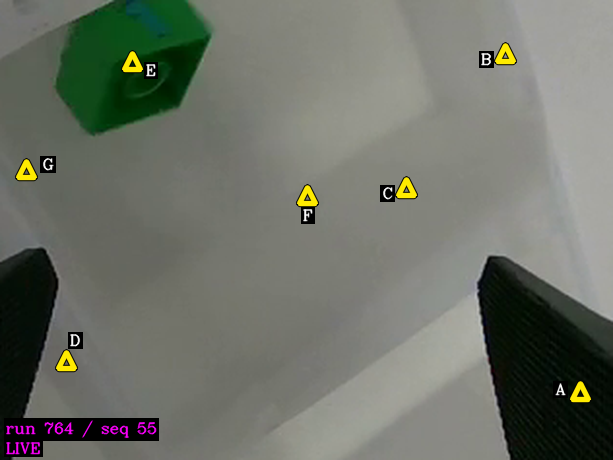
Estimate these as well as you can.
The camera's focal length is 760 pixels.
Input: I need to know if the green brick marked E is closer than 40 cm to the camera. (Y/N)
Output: Y
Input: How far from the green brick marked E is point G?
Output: 5.3 cm
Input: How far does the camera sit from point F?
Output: 28.1 cm
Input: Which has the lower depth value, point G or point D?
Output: Point D
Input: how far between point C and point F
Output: 4.3 cm
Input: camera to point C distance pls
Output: 29.9 cm
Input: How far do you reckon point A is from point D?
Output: 11.6 cm
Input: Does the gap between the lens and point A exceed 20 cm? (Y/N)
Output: N
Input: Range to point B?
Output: 29.4 cm
